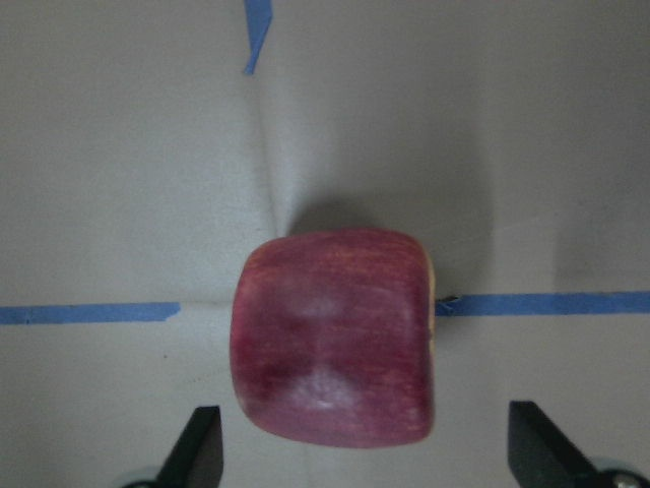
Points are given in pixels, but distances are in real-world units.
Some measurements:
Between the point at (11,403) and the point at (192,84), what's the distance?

20.7 centimeters

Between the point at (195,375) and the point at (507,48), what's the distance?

19.5 centimeters

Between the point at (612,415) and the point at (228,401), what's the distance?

17.6 centimeters

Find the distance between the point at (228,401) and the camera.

23.4 centimeters

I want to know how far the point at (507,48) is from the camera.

16.2 centimeters

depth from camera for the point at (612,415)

20.4 centimeters

